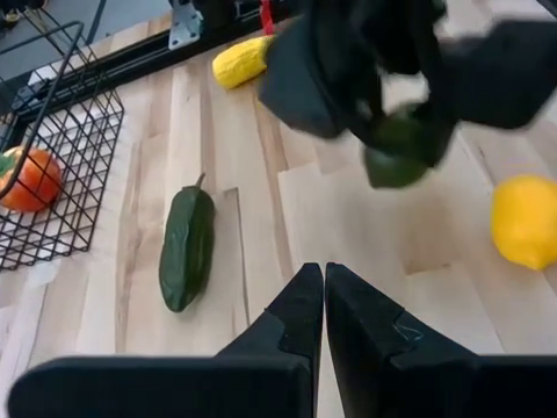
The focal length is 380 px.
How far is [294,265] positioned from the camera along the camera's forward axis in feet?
1.07

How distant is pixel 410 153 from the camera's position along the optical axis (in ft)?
0.84

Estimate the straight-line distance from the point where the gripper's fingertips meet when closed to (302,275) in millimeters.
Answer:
17

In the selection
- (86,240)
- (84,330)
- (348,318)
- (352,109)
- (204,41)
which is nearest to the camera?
(348,318)

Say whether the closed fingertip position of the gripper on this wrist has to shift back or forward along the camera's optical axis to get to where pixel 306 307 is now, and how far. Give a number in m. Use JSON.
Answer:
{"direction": "back", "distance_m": 0.033}

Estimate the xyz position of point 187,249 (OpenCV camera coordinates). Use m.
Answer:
(-0.081, 0.036, 0.337)

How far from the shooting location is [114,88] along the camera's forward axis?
1.960ft

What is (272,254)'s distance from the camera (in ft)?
1.11

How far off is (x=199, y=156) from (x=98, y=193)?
0.14 metres

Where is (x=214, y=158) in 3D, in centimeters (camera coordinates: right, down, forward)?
(-7.4, -5.8, 43.5)

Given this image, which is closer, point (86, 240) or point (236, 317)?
point (236, 317)

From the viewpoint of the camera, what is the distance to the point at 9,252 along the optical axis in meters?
0.46

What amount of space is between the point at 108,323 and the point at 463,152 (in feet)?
1.19

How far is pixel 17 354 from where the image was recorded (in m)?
0.38

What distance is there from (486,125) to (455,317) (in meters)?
0.14

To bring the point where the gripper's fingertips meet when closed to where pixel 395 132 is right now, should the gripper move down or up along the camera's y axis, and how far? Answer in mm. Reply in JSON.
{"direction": "up", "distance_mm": 74}

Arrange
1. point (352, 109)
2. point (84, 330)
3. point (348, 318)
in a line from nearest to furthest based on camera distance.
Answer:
1. point (348, 318)
2. point (352, 109)
3. point (84, 330)

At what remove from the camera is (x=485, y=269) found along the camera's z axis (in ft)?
0.89

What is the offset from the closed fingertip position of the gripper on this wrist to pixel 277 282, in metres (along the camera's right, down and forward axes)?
(-0.013, 0.043, 0.213)

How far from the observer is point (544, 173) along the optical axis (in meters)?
0.29

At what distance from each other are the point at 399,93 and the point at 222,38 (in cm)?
29.9

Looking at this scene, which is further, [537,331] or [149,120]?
[149,120]

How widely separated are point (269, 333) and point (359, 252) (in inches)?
10.09

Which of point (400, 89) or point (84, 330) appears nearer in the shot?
point (84, 330)

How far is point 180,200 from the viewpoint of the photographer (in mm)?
367

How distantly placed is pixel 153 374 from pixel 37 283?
18.32 inches

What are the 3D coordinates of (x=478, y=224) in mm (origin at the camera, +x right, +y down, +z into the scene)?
(158, 12, 290)
